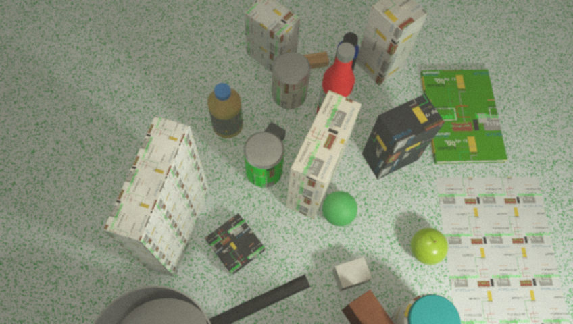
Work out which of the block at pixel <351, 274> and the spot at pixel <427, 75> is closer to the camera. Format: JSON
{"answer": "block at pixel <351, 274>"}
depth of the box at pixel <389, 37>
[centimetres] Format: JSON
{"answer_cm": 98.1}
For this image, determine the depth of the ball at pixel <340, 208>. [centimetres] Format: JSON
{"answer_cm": 94.5}
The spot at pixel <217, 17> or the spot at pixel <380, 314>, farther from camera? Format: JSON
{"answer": "spot at pixel <217, 17>"}
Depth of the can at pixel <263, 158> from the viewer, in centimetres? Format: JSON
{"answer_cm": 92.8}
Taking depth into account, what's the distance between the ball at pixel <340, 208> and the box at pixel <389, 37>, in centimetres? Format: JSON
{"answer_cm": 33.8}
